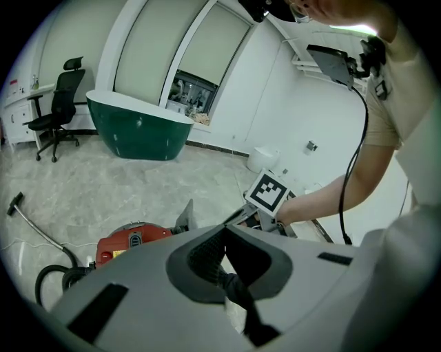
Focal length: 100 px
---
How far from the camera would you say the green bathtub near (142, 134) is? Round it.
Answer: 0.8 m
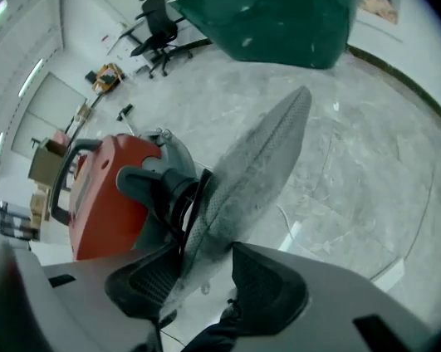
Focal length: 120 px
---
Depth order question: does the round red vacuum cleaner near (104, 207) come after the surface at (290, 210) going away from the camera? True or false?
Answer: false
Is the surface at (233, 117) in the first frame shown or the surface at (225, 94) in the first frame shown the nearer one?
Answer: the surface at (225, 94) in the first frame shown
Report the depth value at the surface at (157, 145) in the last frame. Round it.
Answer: 0.2 m
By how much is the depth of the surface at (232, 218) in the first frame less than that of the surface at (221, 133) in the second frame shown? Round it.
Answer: 0.4 m
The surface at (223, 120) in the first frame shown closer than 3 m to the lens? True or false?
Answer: true
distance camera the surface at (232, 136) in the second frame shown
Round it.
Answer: 0.6 m
